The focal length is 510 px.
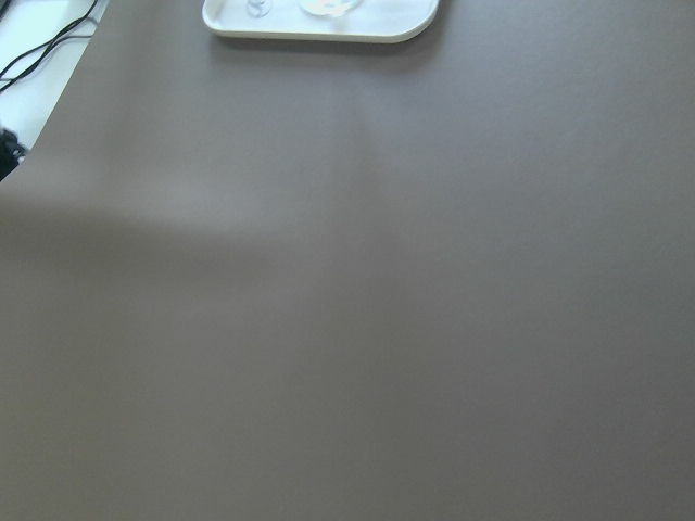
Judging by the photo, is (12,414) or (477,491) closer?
(477,491)

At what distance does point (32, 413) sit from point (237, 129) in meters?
0.26

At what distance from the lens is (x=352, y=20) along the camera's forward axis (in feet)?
1.37

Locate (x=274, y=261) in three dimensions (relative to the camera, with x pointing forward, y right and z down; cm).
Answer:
(36.1, -5.3, -0.2)

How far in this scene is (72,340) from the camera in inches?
14.94

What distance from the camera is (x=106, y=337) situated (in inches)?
14.67

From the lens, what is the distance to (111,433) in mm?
342

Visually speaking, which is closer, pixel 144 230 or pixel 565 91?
pixel 565 91

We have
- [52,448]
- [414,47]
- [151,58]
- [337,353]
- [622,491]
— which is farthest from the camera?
[151,58]

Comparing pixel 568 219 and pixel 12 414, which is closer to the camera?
pixel 568 219

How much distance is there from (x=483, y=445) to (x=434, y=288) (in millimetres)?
100

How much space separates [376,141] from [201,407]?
0.23 m

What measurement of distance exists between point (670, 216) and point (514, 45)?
16.8 cm

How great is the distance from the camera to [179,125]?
1.392ft

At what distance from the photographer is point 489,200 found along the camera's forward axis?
13.55 inches

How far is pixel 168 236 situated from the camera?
0.39 metres

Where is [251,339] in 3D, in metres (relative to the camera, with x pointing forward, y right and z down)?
(0.342, -0.065, 0.051)

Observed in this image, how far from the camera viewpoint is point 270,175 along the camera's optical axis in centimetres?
38.9

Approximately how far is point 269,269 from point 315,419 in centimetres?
11.0

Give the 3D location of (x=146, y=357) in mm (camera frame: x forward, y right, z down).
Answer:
(358, -143, 67)

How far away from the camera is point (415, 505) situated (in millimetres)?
281

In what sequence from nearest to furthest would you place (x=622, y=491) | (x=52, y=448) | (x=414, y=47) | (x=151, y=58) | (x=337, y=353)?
1. (x=622, y=491)
2. (x=337, y=353)
3. (x=52, y=448)
4. (x=414, y=47)
5. (x=151, y=58)

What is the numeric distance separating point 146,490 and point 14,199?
282mm
